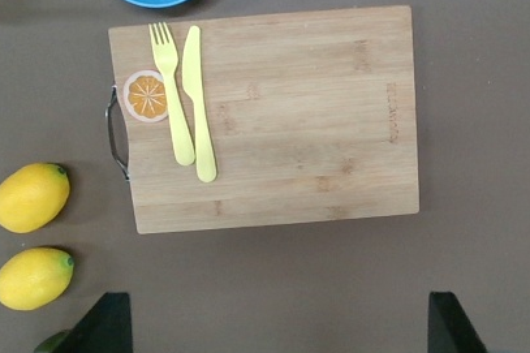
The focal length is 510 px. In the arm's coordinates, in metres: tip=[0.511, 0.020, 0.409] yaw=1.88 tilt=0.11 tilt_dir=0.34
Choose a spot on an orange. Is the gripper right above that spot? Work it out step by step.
Orange: pixel (145, 99)
Going straight down, the gripper lands at: (302, 95)
Error right in the picture ~ -0.172 m
Error up in the picture ~ 0.000 m
Picture right, in the arm's axes = (cos(yaw), sin(yaw)) = (cos(1.88), sin(1.88)) = (-0.304, 0.953)
Picture up, in the arm's axes = (-sin(yaw), cos(yaw)) = (-0.953, -0.304)
Move = error right * picture right + error up * picture up = -0.172 * (-0.304, 0.953) + 0.000 * (-0.953, -0.304) = (0.052, -0.164) m
Target = tip + move = (0.511, 0.020) + (0.052, -0.164) = (0.563, -0.144) m
Length of the move = sqrt(0.052**2 + (-0.164)**2) = 0.172 m
Lined up (within 0.02 m)? 0.172 >= 0.02, so no
